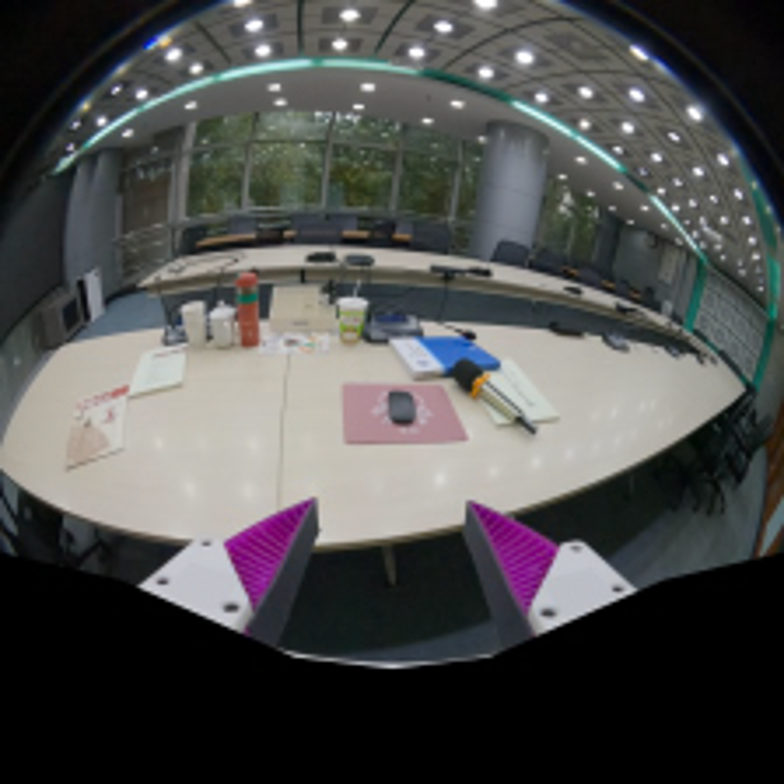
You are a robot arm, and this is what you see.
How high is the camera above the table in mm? around 423 millimeters
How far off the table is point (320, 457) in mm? around 0 millimeters
